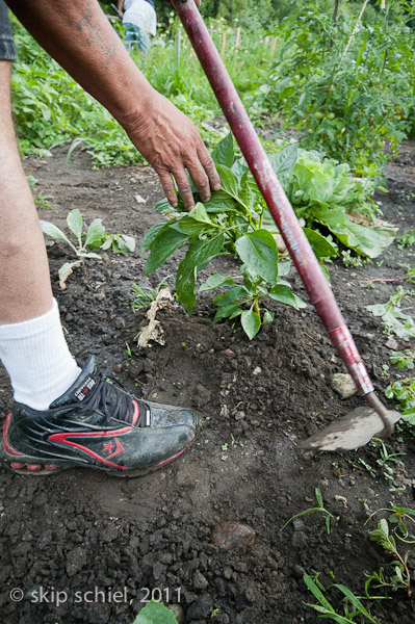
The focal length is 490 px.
How far is the seedling at column 86, row 241 beyond pixel column 389, row 341 as seen from the camera? Measure in m. Digits only. -> 0.172
Compute the depth of the metal hoe blade in camera coordinates. Measure in m. Digits only. -> 0.661
Let me know the depth of pixel column 197, row 320. Measure in m. Digits only. -> 0.923
If I drew a straight line from the metal hoe blade at column 353, row 431 to pixel column 270, row 388, how long would it be? Measure in m. Digits only. -> 0.177
